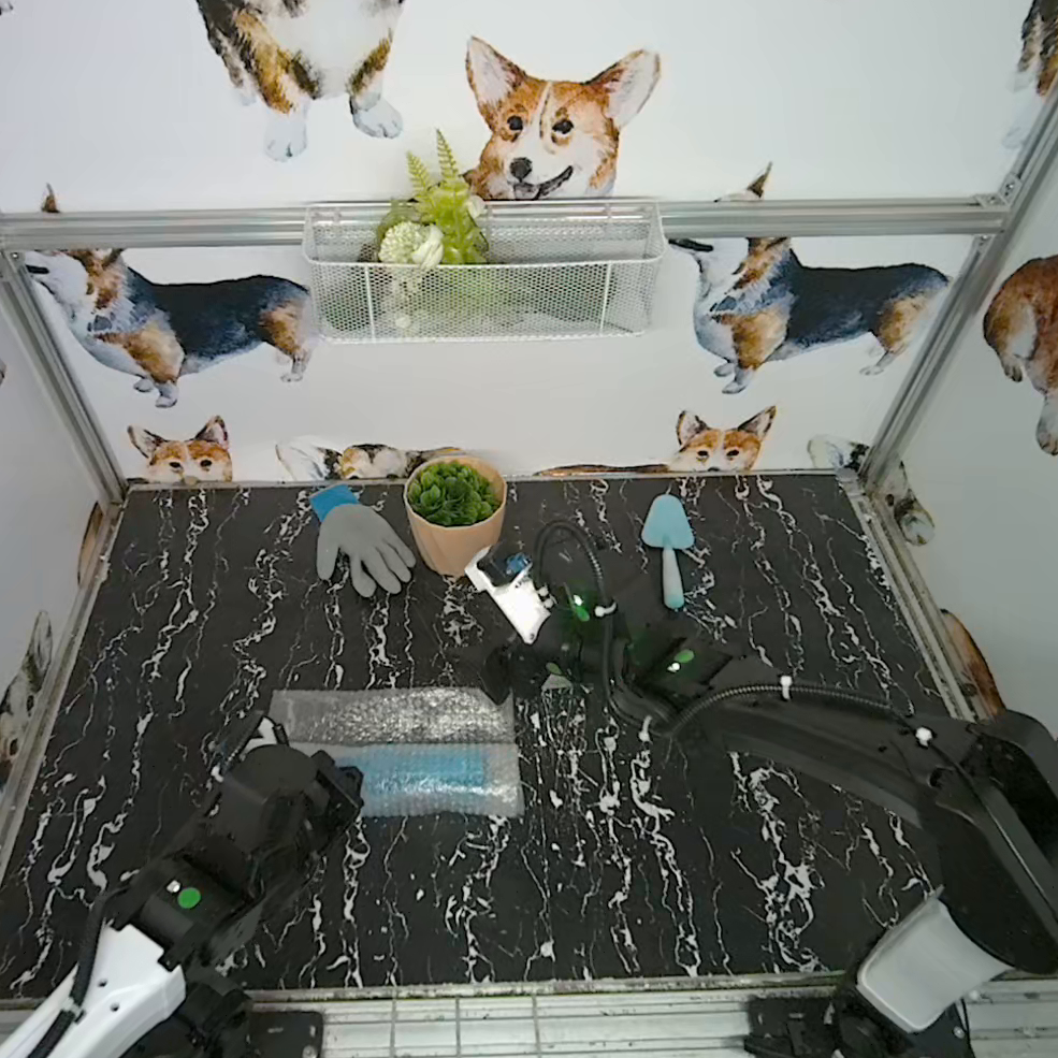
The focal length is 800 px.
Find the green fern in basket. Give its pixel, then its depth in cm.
(438, 221), 83.7 cm
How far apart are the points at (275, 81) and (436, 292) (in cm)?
27.4
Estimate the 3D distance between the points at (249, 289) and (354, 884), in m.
0.729
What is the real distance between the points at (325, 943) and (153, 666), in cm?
42.1
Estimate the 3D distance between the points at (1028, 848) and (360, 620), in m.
0.783
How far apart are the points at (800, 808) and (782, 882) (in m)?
0.088
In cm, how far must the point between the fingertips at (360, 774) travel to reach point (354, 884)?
13.5
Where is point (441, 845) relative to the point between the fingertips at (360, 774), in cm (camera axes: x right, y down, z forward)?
8.2, 9.7, 6.6
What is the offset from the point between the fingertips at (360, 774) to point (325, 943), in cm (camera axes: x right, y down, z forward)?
-3.5, 17.2, -0.1
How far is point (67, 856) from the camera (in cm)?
87.7
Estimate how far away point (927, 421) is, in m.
1.162
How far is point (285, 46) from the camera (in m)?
0.823
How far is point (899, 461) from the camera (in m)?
1.231
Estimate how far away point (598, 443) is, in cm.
125.7
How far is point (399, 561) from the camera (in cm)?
111.4
